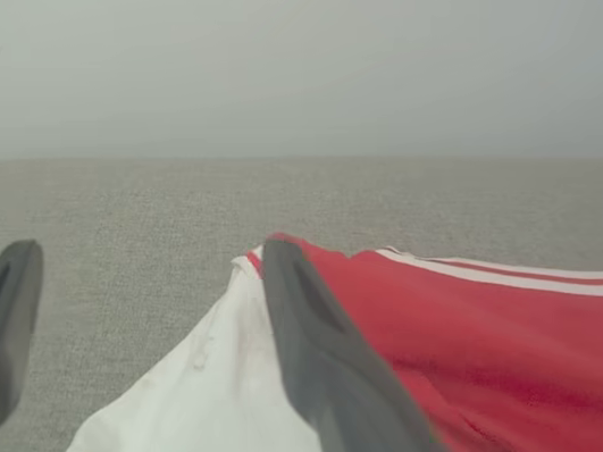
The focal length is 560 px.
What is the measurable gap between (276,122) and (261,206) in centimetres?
24.4

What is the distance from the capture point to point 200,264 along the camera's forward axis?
0.972ft

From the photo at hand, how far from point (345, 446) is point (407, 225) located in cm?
27.6

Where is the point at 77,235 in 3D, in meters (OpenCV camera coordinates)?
(-0.133, 0.006, 0.314)

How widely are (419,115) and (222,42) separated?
0.688 ft

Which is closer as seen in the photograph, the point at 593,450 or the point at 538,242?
the point at 593,450

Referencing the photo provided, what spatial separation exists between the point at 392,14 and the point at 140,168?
0.283 meters

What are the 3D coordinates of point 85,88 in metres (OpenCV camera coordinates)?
(-0.224, -0.146, 0.548)

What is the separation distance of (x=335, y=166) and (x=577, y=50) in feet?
0.969

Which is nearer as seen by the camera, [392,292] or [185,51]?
[392,292]

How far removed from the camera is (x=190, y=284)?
0.925 ft

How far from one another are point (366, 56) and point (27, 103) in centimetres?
35.4

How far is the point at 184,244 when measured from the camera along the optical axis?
31.3 cm

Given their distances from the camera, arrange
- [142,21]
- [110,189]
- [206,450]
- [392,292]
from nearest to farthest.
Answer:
[206,450], [392,292], [110,189], [142,21]

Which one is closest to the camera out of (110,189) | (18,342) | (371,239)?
(18,342)

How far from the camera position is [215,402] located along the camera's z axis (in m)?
0.208

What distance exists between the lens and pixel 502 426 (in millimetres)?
206

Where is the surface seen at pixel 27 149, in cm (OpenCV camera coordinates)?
(-30.9, -8.8, 58.1)

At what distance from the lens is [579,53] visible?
1.871 feet

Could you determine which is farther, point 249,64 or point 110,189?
point 249,64

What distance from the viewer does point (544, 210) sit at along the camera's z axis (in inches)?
14.34

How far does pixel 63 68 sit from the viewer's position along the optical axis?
1.755ft

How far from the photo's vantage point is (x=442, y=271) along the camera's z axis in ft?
0.938
